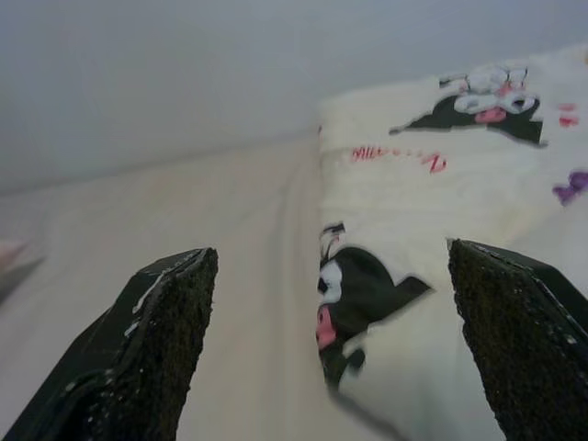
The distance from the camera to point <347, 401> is 0.306 m.
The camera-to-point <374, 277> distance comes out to 0.336 m.
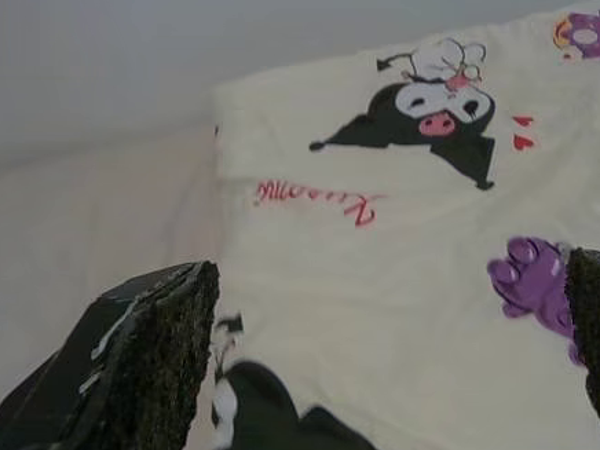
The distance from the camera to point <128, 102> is 0.859 m.
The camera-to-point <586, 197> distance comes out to 0.492 m.
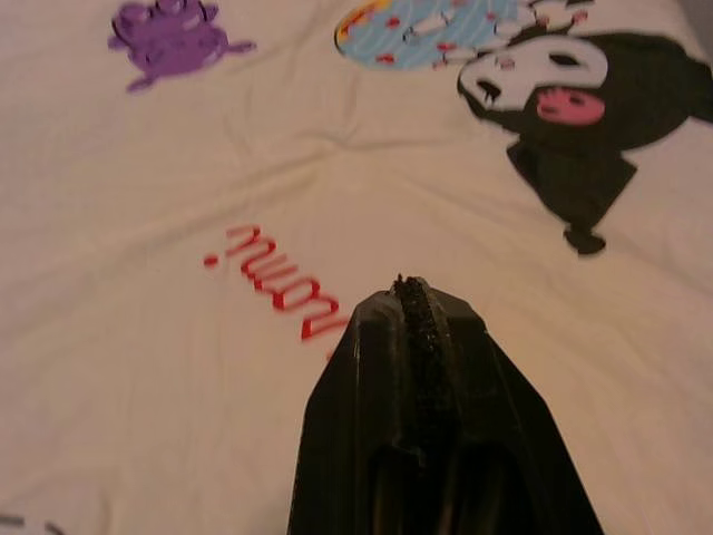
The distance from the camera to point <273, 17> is 0.363 m.
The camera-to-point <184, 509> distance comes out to 0.153 m.
